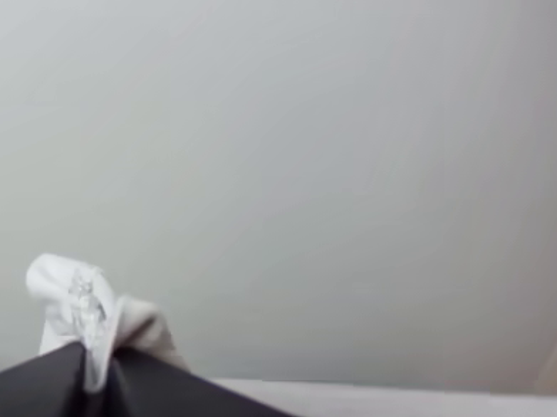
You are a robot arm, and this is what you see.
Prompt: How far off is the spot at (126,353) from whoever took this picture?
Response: roughly 0.091 m

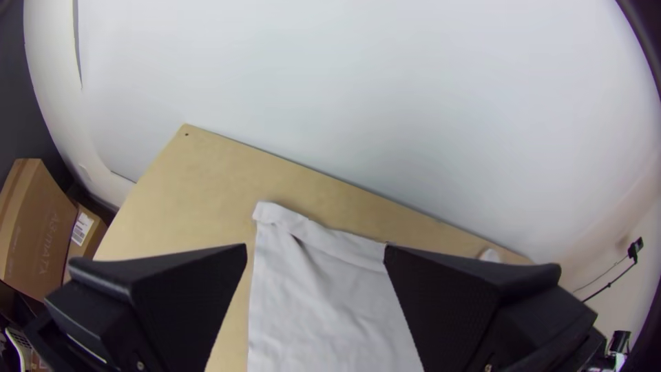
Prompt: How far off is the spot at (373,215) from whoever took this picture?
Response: roughly 0.443 m

